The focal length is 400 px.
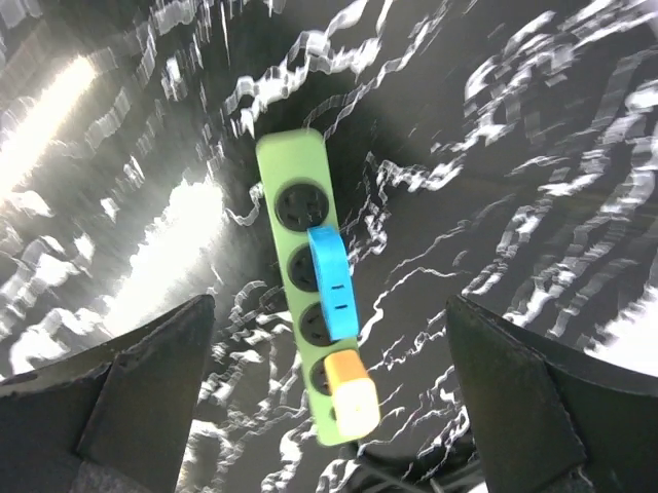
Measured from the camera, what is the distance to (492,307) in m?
0.36

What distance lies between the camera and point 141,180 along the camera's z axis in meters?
0.29

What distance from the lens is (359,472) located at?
385 millimetres

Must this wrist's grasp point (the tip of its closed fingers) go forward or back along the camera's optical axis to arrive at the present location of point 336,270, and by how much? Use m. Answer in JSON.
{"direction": "forward", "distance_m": 0.086}

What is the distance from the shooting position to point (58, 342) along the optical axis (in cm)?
30.5

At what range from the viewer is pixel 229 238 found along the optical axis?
308 millimetres

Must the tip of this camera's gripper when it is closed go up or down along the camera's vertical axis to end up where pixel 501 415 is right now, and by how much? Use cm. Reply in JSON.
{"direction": "down", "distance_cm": 2.2}

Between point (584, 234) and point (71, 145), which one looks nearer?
point (71, 145)

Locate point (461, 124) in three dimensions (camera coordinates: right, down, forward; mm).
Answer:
(101, -100, 317)

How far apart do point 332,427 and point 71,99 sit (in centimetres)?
31.2

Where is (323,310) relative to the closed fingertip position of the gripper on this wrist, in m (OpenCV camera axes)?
(-0.005, 0.021, 0.124)

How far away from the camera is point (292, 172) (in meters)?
0.28

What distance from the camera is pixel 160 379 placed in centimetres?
10.1

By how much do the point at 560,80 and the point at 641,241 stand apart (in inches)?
6.92

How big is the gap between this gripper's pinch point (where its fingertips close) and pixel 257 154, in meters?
0.16

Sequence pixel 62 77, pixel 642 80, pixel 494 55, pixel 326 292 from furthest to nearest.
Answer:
pixel 642 80, pixel 494 55, pixel 62 77, pixel 326 292

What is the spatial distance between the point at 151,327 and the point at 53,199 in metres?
0.23

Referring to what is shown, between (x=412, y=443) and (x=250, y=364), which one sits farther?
(x=412, y=443)

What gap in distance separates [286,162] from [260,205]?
4.8 centimetres

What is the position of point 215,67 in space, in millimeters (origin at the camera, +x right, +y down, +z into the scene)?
(-81, -127, 277)

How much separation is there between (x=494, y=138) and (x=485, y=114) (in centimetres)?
2.0

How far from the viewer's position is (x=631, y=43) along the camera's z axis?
12.79 inches

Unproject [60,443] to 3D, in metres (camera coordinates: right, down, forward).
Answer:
(-0.044, 0.031, 0.064)

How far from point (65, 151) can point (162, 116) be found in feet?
0.23

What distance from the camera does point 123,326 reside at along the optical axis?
1.020 ft

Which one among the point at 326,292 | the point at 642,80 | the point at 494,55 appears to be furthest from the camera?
the point at 642,80

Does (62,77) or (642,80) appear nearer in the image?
(62,77)
